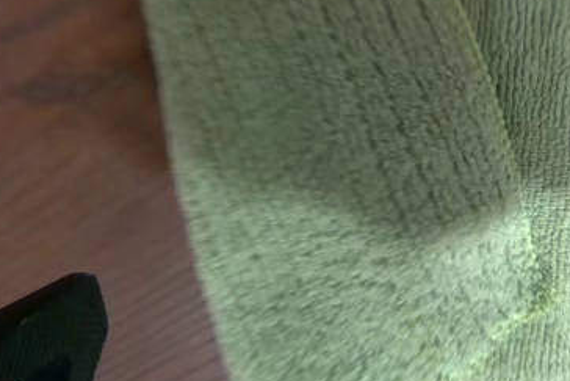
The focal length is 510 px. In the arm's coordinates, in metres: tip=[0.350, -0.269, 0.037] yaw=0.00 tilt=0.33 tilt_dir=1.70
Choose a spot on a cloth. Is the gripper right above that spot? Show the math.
Cloth: at (498, 32)
Going straight down, the gripper lands at: (344, 251)
Gap right in the picture ≈ 0.037 m
Gap up in the picture ≈ 0.052 m
Picture right, in the arm's axes = (cos(yaw), sin(yaw)) = (cos(0.00), sin(0.00)) = (1.000, 0.000)
Picture up, in the arm's axes = (-sin(yaw), cos(yaw)) = (0.000, 1.000)
Move = gap right × picture right + gap up × picture up = 0.037 × (1.000, 0.000) + 0.052 × (0.000, 1.000) = (0.037, 0.052) m
Target = tip + move = (0.350, -0.269) + (0.037, 0.052) = (0.387, -0.217) m
Distance to move = √(0.037² + 0.052²) = 0.064 m
Lined up (within 0.02 m)? 0.064 ≥ 0.02, so no
